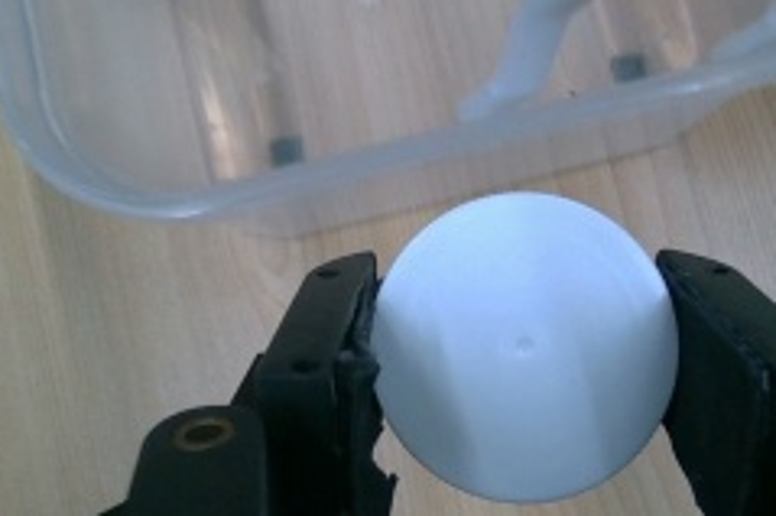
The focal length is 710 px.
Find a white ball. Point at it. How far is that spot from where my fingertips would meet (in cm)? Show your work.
Where the fingertips would meet: at (512, 297), depth ≈ 11.2 cm
White ball: at (527, 329), depth ≈ 8.9 cm
Forward = object depth − fingertip depth = 8.9 − 11.2 = -2.3 cm
Right of the fingertips ≈ 0.0 cm
Down from the fingertips ≈ 0.3 cm
Total distance = √(forward² + right² + down²) = √((-2.3)² + 0.0² + 0.3²) = 2.3 cm
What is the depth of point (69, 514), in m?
0.234
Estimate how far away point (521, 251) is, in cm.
9.0
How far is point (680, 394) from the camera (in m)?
0.090
